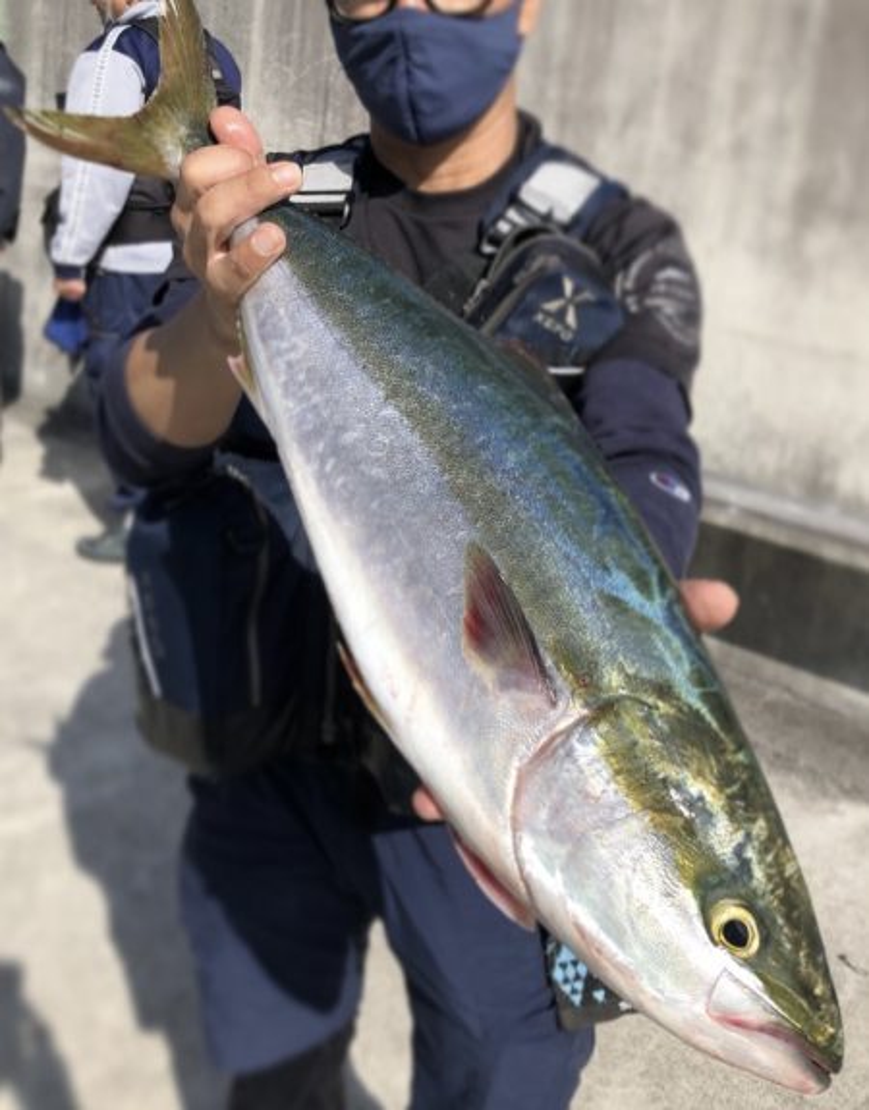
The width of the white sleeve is 15 centimetres.
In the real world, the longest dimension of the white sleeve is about 52 centimetres.
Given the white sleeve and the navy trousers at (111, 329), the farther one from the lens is the navy trousers.
